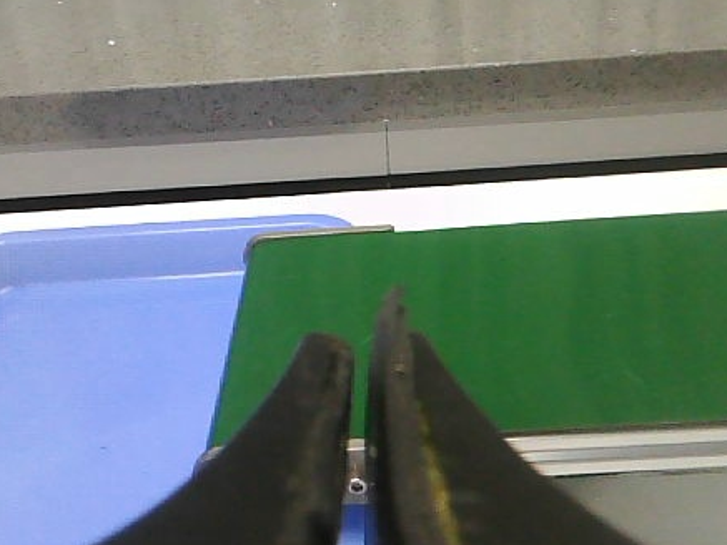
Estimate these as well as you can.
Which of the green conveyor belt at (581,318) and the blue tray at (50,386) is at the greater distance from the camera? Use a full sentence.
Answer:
Between the green conveyor belt at (581,318) and the blue tray at (50,386), the more distant from the lens is the blue tray.
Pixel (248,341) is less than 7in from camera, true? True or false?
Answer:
False.
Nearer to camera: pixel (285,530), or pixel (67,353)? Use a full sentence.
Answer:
Of pixel (67,353) and pixel (285,530), the one nearer the lens is pixel (285,530).
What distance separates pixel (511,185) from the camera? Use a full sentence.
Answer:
In this image, the depth of pixel (511,185) is roughly 24.0in.
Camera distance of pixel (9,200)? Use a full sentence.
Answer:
Pixel (9,200) has a depth from the camera of 24.8in.
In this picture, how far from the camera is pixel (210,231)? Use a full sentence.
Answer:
Looking through the camera, pixel (210,231) is about 20.5in away.
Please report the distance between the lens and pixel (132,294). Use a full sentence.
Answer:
The z-distance from the camera to pixel (132,294) is 20.4in.
